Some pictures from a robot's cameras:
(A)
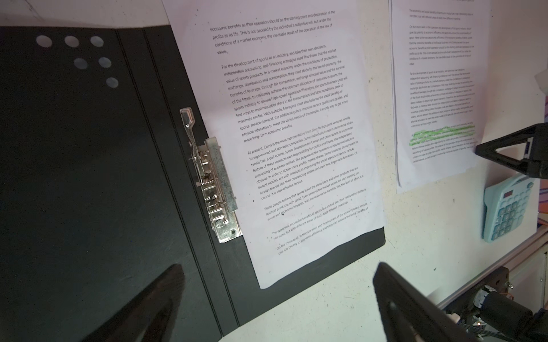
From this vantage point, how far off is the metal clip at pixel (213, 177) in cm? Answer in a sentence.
The range from the camera to the metal clip at pixel (213, 177) is 19.4 centimetres.

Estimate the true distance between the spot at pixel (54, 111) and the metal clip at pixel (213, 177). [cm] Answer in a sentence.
Measured in 3D, the distance from the spot at pixel (54, 111) to the metal clip at pixel (213, 177) is 13.1 centimetres.

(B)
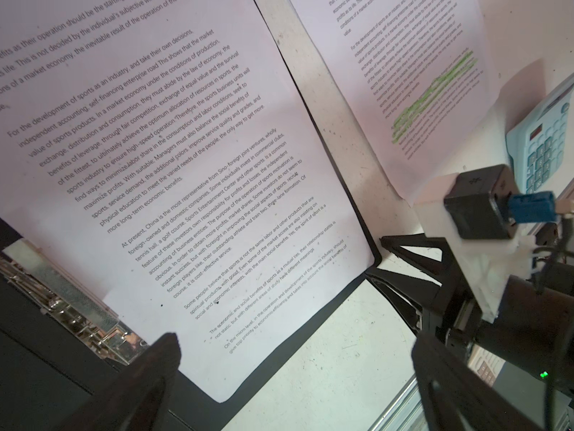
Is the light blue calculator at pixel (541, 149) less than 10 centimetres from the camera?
No

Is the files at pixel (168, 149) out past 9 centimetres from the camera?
Yes

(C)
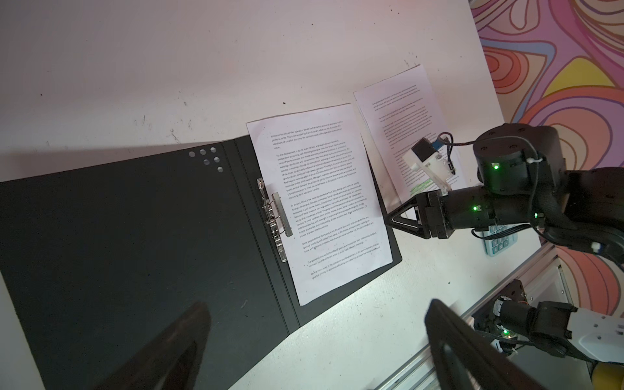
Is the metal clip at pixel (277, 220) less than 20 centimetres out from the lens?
No

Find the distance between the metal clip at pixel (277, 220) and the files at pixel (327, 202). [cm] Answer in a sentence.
The segment joining the metal clip at pixel (277, 220) and the files at pixel (327, 202) has a length of 9.7 centimetres.

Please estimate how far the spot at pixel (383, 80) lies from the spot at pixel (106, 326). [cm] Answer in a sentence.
As the crow flies, the spot at pixel (383, 80) to the spot at pixel (106, 326) is 59.4 centimetres.

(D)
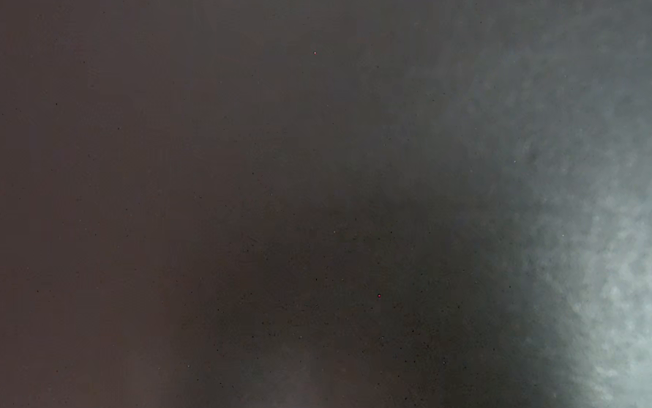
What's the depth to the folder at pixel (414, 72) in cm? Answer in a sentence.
Measured from the camera, the folder at pixel (414, 72) is 7.1 centimetres away.

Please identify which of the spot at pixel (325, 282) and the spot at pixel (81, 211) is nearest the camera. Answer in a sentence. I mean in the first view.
Of the spot at pixel (325, 282) and the spot at pixel (81, 211), nearest the camera position is the spot at pixel (81, 211).

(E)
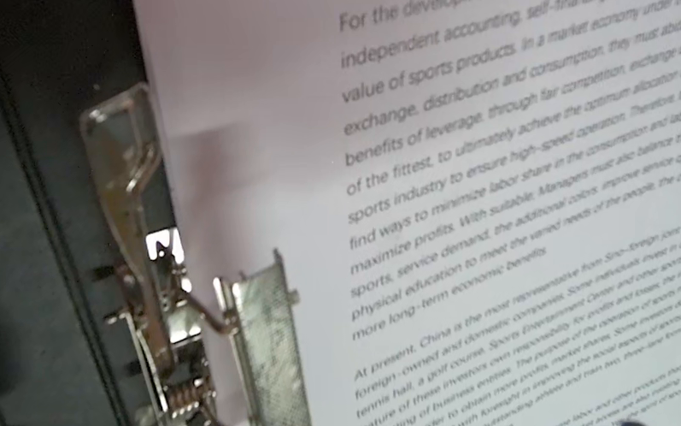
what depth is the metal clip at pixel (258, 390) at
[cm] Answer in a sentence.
From the lens, the metal clip at pixel (258, 390) is about 10.5 centimetres away.

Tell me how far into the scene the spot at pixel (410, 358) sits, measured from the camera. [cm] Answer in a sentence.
From where the picture was taken, the spot at pixel (410, 358) is about 15.9 centimetres away.

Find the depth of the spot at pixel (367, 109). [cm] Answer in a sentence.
Measured from the camera, the spot at pixel (367, 109) is 11.4 centimetres away.

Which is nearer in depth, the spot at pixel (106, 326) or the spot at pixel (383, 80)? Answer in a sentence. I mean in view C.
Of the spot at pixel (106, 326) and the spot at pixel (383, 80), nearest the camera position is the spot at pixel (106, 326).

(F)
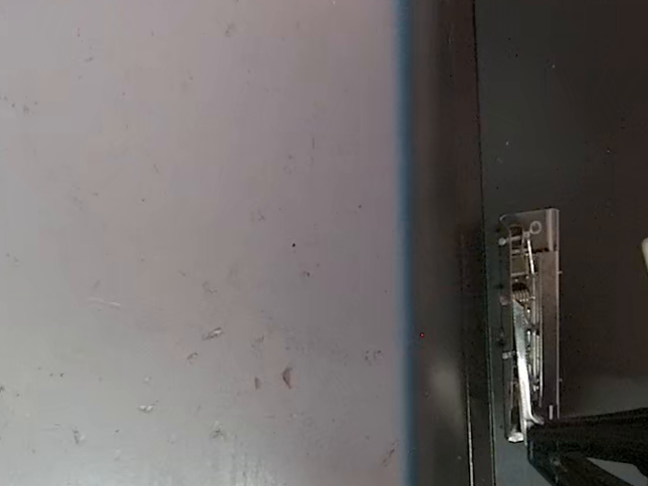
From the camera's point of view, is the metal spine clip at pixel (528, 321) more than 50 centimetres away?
No

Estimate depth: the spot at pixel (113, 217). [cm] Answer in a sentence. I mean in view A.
The distance between the lens and the spot at pixel (113, 217) is 17.4 centimetres.

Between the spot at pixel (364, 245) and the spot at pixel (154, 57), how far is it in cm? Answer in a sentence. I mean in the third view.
Going straight from the spot at pixel (154, 57) to the spot at pixel (364, 245) covers 44.6 centimetres.

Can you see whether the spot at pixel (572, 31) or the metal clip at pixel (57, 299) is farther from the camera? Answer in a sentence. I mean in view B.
Seen from the camera, of the spot at pixel (572, 31) and the metal clip at pixel (57, 299) the further one is the spot at pixel (572, 31).

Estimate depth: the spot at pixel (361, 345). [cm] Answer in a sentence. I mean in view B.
Seen from the camera, the spot at pixel (361, 345) lies at a depth of 27.9 centimetres.

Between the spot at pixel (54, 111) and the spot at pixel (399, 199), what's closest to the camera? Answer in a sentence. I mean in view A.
When the spot at pixel (54, 111) and the spot at pixel (399, 199) are compared by distance to the camera, the closer is the spot at pixel (54, 111).

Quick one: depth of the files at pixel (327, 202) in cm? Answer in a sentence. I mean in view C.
The distance from the camera to the files at pixel (327, 202) comes out to 39.7 centimetres.

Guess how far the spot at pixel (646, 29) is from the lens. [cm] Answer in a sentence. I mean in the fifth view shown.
From the look of it, the spot at pixel (646, 29) is 13.9 centimetres from the camera.

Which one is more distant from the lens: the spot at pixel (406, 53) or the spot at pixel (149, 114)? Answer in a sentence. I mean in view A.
Given the spot at pixel (406, 53) and the spot at pixel (149, 114), the farther one from the lens is the spot at pixel (406, 53).

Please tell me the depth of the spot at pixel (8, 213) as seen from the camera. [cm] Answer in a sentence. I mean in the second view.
From the look of it, the spot at pixel (8, 213) is 14.8 centimetres from the camera.

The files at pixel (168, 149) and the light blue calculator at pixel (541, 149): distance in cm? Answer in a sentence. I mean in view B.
The distance separating the files at pixel (168, 149) and the light blue calculator at pixel (541, 149) is roughly 47.2 centimetres.

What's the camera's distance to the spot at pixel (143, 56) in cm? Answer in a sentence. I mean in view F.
The range from the camera to the spot at pixel (143, 56) is 25.9 centimetres.

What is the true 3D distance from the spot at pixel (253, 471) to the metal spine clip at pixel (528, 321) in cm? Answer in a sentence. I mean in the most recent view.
The estimated distance from the metal spine clip at pixel (528, 321) to the spot at pixel (253, 471) is 13.6 centimetres.

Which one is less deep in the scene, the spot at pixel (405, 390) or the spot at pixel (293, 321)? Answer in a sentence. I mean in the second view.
Comparing the spot at pixel (405, 390) with the spot at pixel (293, 321), the nearer to the camera is the spot at pixel (293, 321).

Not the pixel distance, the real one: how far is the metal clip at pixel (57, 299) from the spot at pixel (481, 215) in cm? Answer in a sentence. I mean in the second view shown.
The distance separating the metal clip at pixel (57, 299) and the spot at pixel (481, 215) is roughly 27.1 centimetres.

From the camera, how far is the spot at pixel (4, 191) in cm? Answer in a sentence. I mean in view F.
From the lens, the spot at pixel (4, 191) is about 25.7 centimetres away.

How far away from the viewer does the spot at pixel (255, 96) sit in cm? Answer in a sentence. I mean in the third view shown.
The camera is separated from the spot at pixel (255, 96) by 37.1 centimetres.

